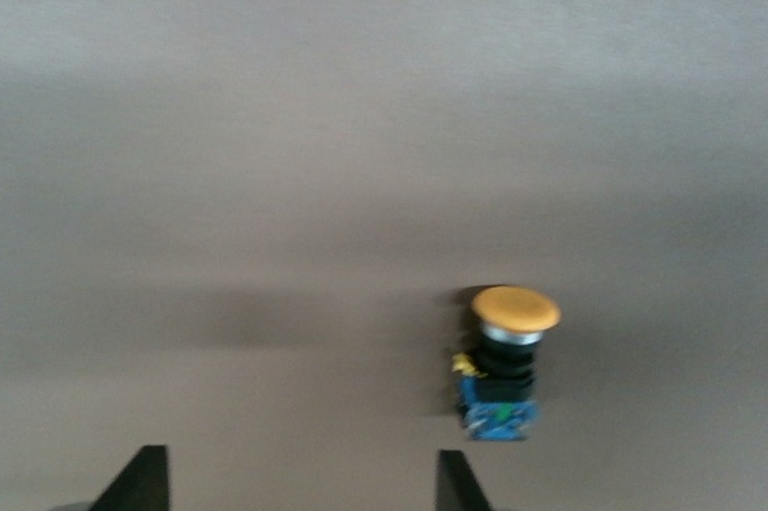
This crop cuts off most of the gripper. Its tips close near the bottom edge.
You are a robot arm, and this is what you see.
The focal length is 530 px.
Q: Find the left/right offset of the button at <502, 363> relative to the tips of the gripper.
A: 0.091 m right.
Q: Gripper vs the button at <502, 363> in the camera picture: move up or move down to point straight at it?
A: Up.
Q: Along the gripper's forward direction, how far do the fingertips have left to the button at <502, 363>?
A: About 0.093 m.
